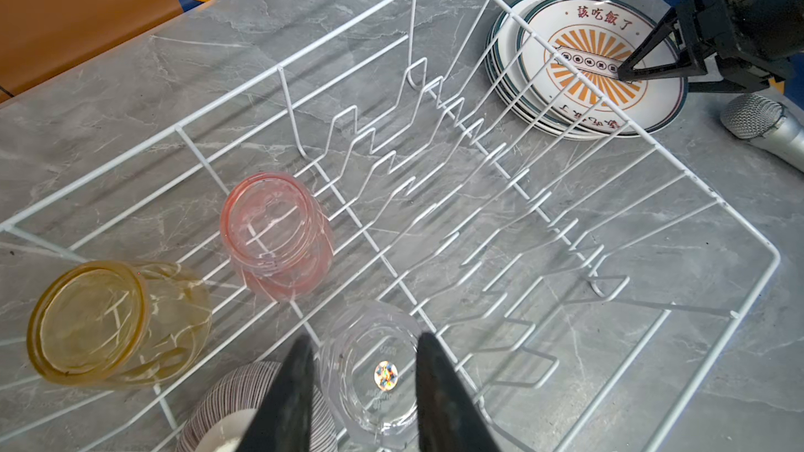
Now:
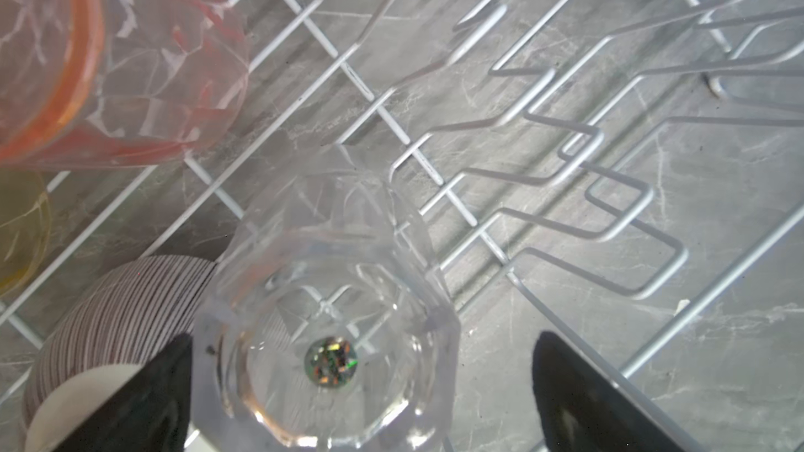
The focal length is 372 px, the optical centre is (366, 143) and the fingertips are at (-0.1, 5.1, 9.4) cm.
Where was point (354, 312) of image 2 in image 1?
[392, 350]
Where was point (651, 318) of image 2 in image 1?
out of view
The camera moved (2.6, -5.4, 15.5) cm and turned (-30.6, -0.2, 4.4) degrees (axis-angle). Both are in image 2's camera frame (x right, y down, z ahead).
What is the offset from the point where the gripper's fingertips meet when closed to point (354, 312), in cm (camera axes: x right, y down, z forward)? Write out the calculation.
In image 1: (392, 350)
Lens distortion: small, but non-square pixels can throw off triangulation
Depth by eye: about 9.2 cm
Right of the camera: about -0.3 cm
Down from the camera: about 3.9 cm
Offset = (right, down, depth) - fingertips = (-0.3, 3.9, 9.2) - (-0.1, 5.1, 9.4) = (-0.2, -1.2, -0.2) cm
Would the fingertips close on that exact spot? maybe
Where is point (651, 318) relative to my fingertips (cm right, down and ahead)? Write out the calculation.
In image 1: out of view, so can't triangulate
Depth by eye: about 21.9 cm
Right of the camera: about 16.9 cm
Down from the camera: about 9.6 cm
Offset = (right, down, depth) - fingertips = (16.9, 9.6, 21.9) - (-0.1, 5.1, 9.4) = (17.0, 4.5, 12.5) cm
Would the fingertips close on that exact spot? no
